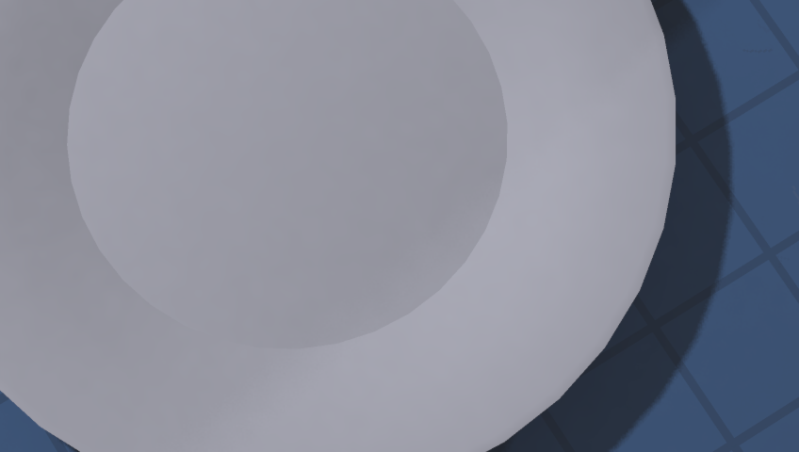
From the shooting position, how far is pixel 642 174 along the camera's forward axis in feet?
2.460

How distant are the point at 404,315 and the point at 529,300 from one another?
0.126ft

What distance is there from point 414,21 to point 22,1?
0.400 ft

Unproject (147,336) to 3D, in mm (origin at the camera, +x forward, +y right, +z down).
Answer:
(745, -76, 33)

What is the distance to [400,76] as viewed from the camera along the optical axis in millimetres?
771

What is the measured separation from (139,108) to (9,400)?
0.099 metres

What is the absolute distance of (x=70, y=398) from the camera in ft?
2.394

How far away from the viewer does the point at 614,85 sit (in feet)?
2.493

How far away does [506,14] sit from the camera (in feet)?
2.539

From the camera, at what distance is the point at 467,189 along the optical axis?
0.762 meters

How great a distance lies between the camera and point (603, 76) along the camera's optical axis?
0.762 m

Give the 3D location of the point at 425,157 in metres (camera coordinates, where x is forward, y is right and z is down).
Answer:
(0.765, 0.008, -0.021)

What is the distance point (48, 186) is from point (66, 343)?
5.1cm

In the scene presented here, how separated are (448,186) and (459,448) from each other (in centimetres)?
8.6

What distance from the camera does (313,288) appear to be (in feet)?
2.471

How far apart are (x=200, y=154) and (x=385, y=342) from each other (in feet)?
0.271

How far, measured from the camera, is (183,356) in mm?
744

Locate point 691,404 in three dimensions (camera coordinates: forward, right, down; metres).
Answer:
(0.750, 0.088, 0.054)
